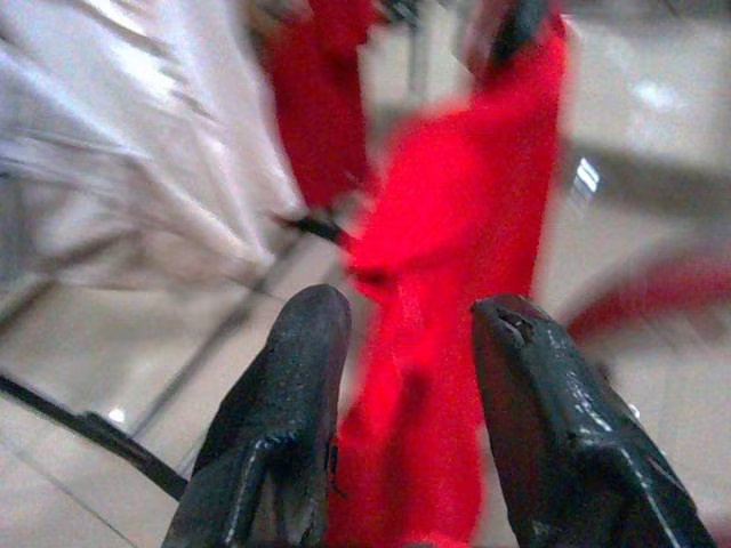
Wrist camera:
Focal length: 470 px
Input: For this image, determine the depth of the spot at (173, 81).
A: 0.29 metres
B: 0.62 metres
Output: B
Input: Could you estimate how far the spot at (650, 411) is from the camera?
A: 1.84 metres
B: 0.87 metres
Output: B
Input: Give me the range from the camera to the spot at (10, 154).
A: 0.43 metres
B: 0.29 metres
C: 0.20 metres
Output: A
Input: I want to know how far the spot at (23, 485) is from the camera.
A: 1.94 metres
B: 0.41 metres
C: 0.89 metres
Output: C
Input: Is the spot at (154, 264) in excess of 0.46 metres from the lens?
A: No
B: Yes
Output: B
Input: What's the as-the-crow-flies distance from the spot at (154, 264) to the spot at (173, 81)?
A: 0.64 metres
B: 0.40 metres
C: 1.02 metres
D: 0.25 metres
Output: D
Input: What's the front-to-back distance from the spot at (587, 442) to the spot at (119, 142), relative to the camera?
A: 0.18 metres
B: 0.41 metres
C: 0.12 metres
D: 0.27 metres
Output: B
